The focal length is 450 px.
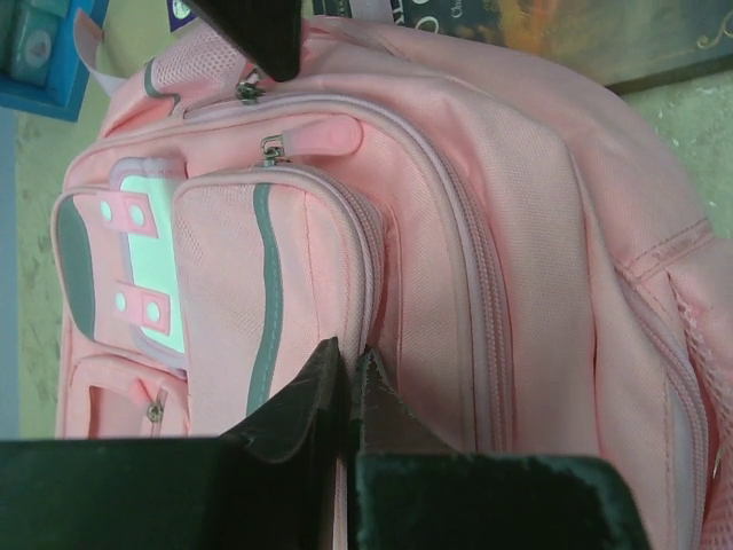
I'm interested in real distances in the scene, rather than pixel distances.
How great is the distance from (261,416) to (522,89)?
0.476 ft

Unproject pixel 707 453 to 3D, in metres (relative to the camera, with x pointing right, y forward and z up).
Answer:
(0.102, 0.135, -0.053)

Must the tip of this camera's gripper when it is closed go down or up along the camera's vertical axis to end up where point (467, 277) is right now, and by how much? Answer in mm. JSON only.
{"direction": "up", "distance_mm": 25}

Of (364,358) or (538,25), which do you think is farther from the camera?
(538,25)

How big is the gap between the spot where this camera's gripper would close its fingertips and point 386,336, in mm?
15

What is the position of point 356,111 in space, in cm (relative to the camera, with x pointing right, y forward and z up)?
(-0.6, 15.7, 5.9)

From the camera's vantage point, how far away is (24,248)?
513 mm

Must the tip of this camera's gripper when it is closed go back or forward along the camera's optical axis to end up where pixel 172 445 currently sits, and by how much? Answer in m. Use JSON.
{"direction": "back", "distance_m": 0.115}

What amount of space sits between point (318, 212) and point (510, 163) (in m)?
0.062

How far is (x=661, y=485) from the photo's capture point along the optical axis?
13.0 cm

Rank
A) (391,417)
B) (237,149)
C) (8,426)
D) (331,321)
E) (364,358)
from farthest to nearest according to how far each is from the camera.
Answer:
(8,426), (237,149), (331,321), (364,358), (391,417)

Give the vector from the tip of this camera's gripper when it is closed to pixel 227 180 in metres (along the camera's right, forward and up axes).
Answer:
(-0.050, 0.029, 0.064)

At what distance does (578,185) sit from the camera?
5.35 inches

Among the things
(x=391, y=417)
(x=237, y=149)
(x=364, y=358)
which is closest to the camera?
(x=391, y=417)

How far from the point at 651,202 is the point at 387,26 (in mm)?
138

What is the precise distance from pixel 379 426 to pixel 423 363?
5.7 centimetres

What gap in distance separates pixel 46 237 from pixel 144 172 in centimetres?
33.4

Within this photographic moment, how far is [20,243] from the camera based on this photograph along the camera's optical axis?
51.7cm

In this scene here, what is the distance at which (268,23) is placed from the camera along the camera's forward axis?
6.65 inches

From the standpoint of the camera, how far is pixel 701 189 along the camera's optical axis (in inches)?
7.83

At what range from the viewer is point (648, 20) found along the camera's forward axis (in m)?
0.188

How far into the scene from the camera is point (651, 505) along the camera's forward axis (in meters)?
0.132

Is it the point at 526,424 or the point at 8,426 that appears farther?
the point at 8,426

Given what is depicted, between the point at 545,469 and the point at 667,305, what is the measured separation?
12.8cm

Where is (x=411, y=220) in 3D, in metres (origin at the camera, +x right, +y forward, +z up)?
(0.012, 0.144, 0.019)

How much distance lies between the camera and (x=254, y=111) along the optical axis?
7.47 inches

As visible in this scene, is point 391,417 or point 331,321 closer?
point 391,417
